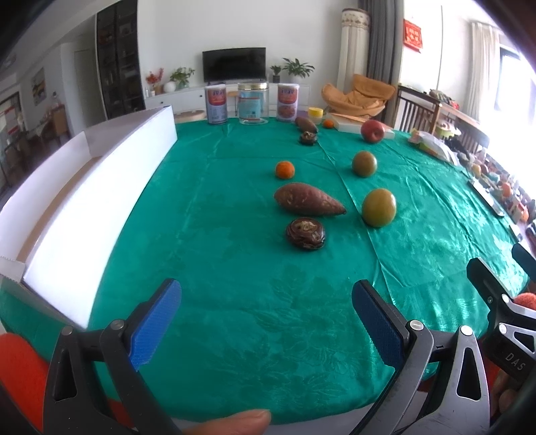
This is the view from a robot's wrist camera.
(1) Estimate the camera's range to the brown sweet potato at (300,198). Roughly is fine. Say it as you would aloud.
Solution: Twenty-five centimetres.
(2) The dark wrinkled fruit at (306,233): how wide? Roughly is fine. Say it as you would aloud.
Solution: Four centimetres.
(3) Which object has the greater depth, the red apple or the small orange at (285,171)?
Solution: The red apple.
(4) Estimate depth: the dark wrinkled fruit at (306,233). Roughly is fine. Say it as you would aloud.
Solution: Twenty-two centimetres.
